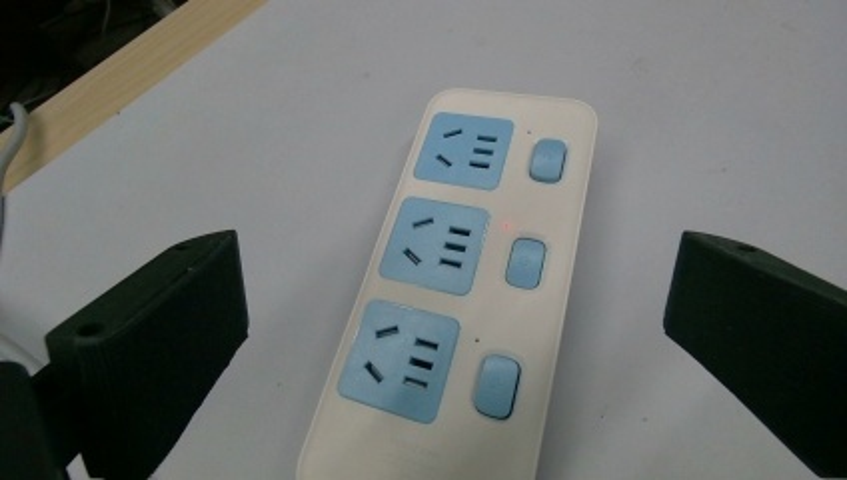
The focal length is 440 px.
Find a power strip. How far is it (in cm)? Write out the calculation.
Pixel: (454, 291)
Opposite edges: (366, 276), (564, 313)
Apparent size = sqrt((564 - 366)**2 + (313 - 276)**2) = 201 px
Actual size ~ 6.9 cm
Distance from the camera = focal length * actual size / apparent size = 440 * 6.9 / 201 = 15.1 cm
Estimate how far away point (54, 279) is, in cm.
21.9
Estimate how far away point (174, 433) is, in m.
0.069
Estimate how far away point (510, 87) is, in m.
0.222
